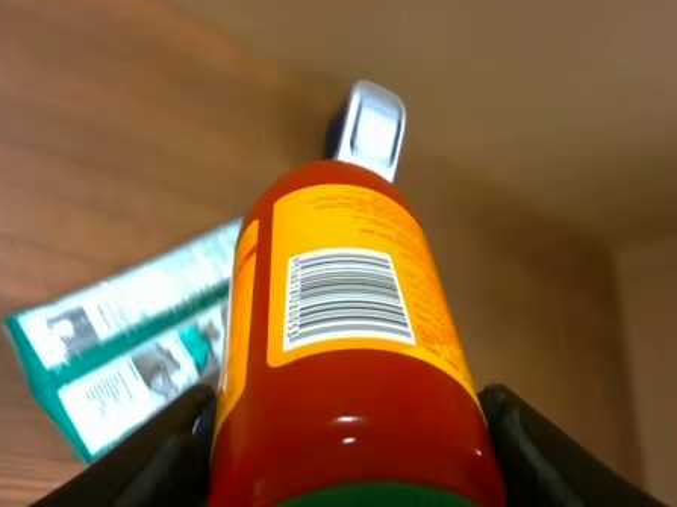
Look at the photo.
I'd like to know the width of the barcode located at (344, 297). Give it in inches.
0.8 in
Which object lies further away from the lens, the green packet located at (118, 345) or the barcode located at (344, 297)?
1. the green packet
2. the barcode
1
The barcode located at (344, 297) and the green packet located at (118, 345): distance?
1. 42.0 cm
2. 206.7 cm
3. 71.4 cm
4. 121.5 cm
1
